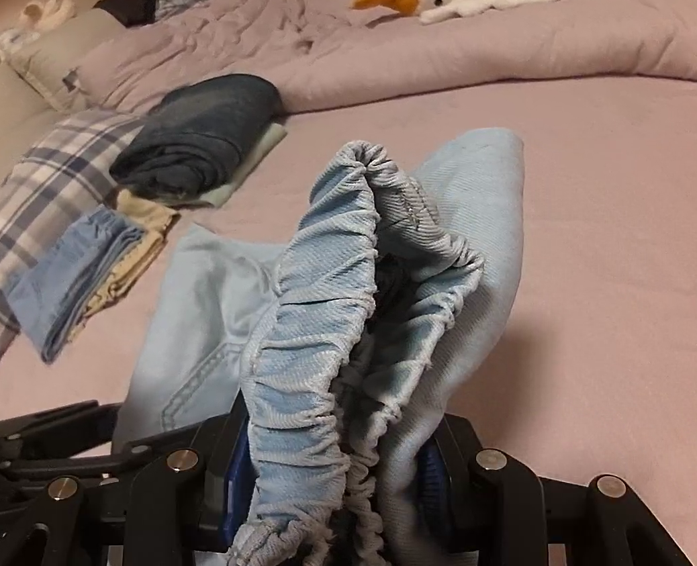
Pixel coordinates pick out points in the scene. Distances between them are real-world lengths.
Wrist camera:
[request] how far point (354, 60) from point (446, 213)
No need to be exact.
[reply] Approx. 53 centimetres.
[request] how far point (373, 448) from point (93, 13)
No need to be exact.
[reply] Approx. 149 centimetres.
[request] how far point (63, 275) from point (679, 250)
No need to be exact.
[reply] Approx. 68 centimetres.
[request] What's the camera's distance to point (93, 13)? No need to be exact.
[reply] Approx. 93 centimetres.
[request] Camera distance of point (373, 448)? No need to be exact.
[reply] Approx. 8 centimetres.
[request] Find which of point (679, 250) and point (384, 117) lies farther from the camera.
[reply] Point (384, 117).
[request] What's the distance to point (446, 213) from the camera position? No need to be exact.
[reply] Approx. 11 centimetres.
